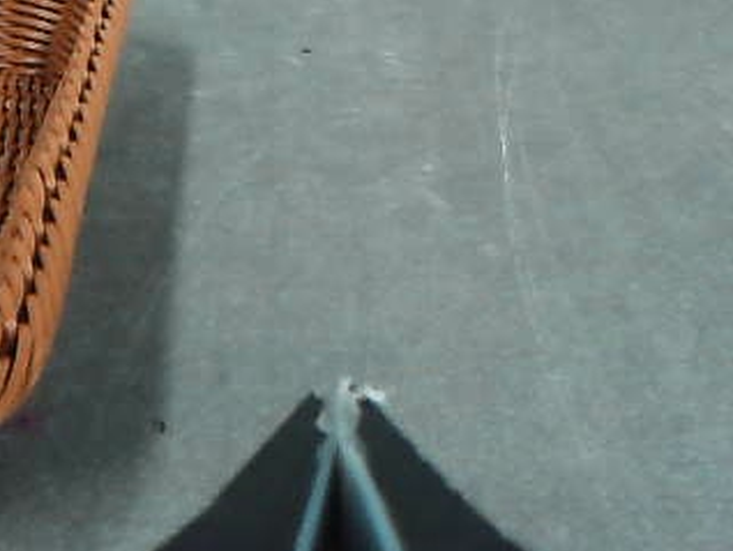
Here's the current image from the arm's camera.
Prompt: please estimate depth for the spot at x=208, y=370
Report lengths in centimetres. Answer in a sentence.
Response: The range from the camera to the spot at x=208, y=370 is 31.1 cm.

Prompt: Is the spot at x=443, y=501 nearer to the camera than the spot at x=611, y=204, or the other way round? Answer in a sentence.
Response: Between the spot at x=611, y=204 and the spot at x=443, y=501, the one more in the foreground is the spot at x=443, y=501.

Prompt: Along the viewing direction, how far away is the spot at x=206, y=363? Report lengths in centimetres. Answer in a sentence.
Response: Looking through the camera, the spot at x=206, y=363 is about 31.4 cm away.

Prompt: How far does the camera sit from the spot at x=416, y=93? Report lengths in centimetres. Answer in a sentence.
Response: The camera is separated from the spot at x=416, y=93 by 46.8 cm.

